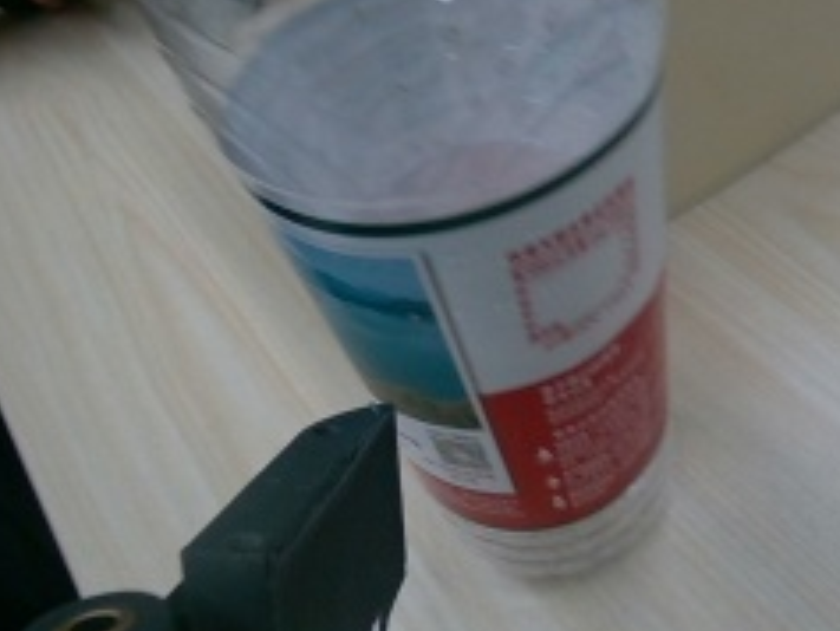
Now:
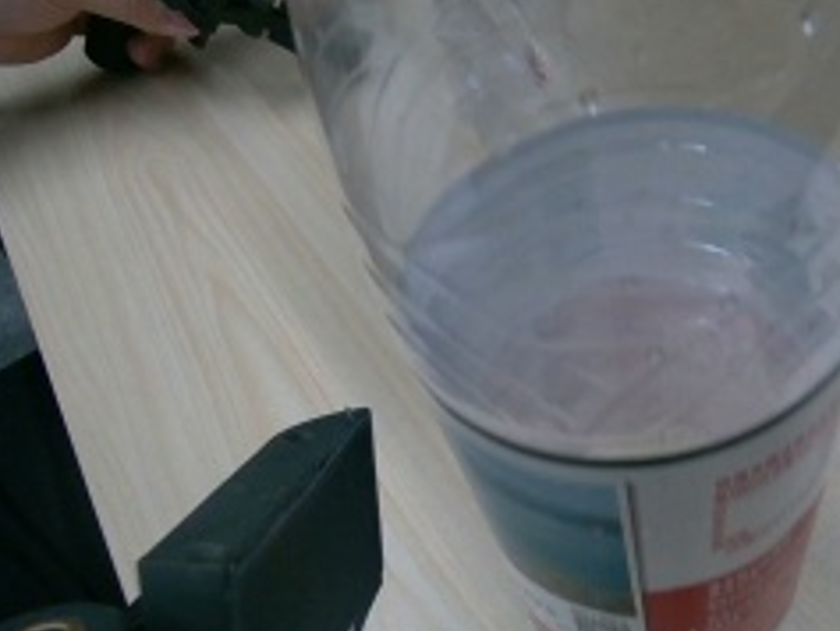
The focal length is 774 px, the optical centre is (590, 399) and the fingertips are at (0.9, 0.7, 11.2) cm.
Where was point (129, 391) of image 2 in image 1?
[40, 318]
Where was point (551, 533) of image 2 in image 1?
[378, 331]
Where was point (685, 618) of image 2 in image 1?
[530, 431]
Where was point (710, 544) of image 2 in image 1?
[525, 334]
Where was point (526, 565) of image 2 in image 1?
[377, 386]
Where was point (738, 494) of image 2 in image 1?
[536, 273]
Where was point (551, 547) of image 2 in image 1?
[385, 351]
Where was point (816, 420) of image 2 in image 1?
[601, 200]
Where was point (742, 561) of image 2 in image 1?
[569, 363]
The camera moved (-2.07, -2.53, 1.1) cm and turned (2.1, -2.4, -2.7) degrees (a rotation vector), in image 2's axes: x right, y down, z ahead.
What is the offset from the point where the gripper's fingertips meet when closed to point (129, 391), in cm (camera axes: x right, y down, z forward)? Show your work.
In image 1: (40, 318)
Lens distortion: small
Without the rotation = (40, 318) rotated by (-2.1, 2.4, 2.7) degrees = (93, 324)
Disparity in y = 324 - 391 = -67 px
Pixels from centre = 324 - 399 = -75 px
Depth = (focal length * move down - pixels from centre * move ahead) / disparity = (774 * (-2.53) - (-75) * 1.1) / (-67) = (-1958.22 - (-82.5)) / (-67) = -1875.72 / (-67) = 28.0 cm
Right of the camera: about -16.8 cm
Down from the camera: about -0.3 cm
From the fingertips = (right, down, depth) - fingertips = (-16.8, -0.3, 28.0) - (0.9, 0.7, 11.2) = (-17.7, -1.0, 16.8) cm
Would the fingertips close on that exact spot? no
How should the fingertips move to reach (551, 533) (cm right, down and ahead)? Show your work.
In image 1: (378, 331)
Lens distortion: small
Without the rotation = (378, 331) rotated by (-2.1, 2.4, 2.7) degrees = (416, 351)
Disparity in y = 351 - 533 = -182 px
Pixels from centre = 351 - 399 = -48 px
Depth = (focal length * move down - pixels from centre * move ahead) / disparity = (774 * (-2.53) - (-48) * 1.1) / (-182) = (-1958.22 - (-52.8)) / (-182) = -1905.42 / (-182) = 10.5 cm
Right of the camera = (x - centre x) * depth / focal length = (551 - 590) * 10.5 / 774 = -0.5 cm
Down from the camera = (y - centre y) * depth / focal length = (533 - 399) * 10.5 / 774 = 1.8 cm
From the fingertips = (right, down, depth) - fingertips = (-0.5, 1.8, 10.5) - (0.9, 0.7, 11.2) = (-1.4, 1.1, -0.7) cm
Would the fingertips close on that exact spot? yes
